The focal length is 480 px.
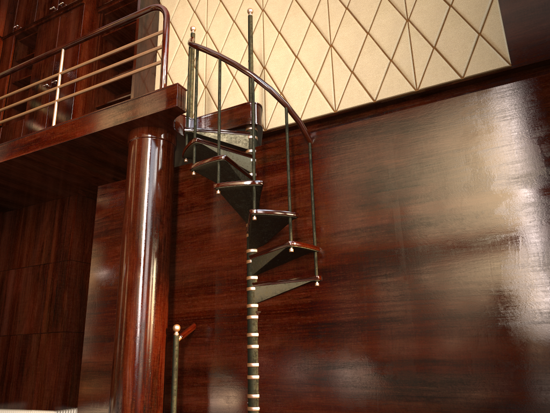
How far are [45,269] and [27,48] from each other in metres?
2.66

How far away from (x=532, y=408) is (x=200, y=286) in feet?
6.30

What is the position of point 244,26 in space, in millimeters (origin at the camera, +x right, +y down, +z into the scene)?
(-271, -1611, 4259)

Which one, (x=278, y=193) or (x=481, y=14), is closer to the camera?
(x=278, y=193)

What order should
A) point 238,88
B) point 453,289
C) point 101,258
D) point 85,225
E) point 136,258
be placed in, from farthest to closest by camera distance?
point 85,225 → point 238,88 → point 101,258 → point 136,258 → point 453,289

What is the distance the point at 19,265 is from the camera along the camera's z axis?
448cm

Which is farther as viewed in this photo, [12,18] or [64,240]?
[12,18]

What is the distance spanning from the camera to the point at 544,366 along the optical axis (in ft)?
6.88

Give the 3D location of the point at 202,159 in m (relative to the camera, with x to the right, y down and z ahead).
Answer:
(-0.46, -0.30, 3.07)

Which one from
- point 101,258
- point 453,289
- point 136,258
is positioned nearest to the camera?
point 453,289

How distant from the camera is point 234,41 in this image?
14.0ft

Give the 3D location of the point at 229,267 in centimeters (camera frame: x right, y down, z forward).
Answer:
(-29, 38, 300)

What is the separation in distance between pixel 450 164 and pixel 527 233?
1.68ft

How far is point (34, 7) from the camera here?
5.12 m

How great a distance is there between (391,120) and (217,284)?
1.45m

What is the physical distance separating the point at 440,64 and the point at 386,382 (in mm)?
2147

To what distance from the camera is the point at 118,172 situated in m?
3.89

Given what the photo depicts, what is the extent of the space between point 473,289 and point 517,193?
20.3 inches

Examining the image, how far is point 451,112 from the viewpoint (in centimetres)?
259

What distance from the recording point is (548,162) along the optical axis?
2.30 meters

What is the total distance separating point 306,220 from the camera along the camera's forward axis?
283 cm

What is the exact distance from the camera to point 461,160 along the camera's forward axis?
8.19ft

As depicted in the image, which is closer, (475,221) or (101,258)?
(475,221)
